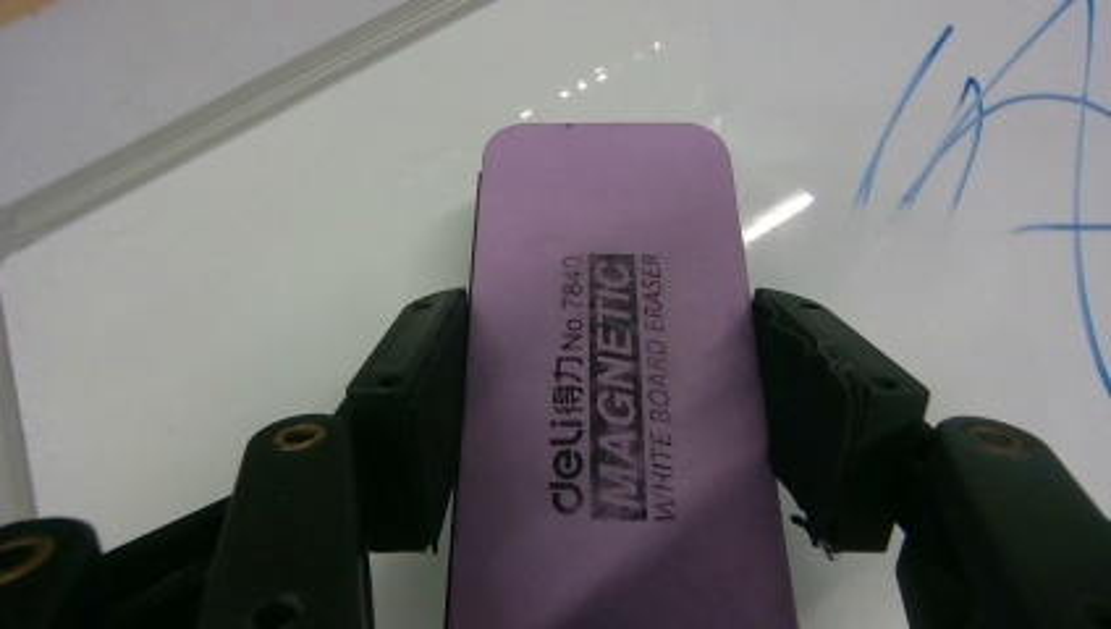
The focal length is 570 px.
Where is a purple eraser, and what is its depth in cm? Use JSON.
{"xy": [619, 522], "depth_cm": 7.8}
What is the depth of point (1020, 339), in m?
0.121
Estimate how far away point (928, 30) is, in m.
0.158
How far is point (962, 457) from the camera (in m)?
0.061
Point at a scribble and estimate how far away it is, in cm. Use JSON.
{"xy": [978, 111], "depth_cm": 14.5}
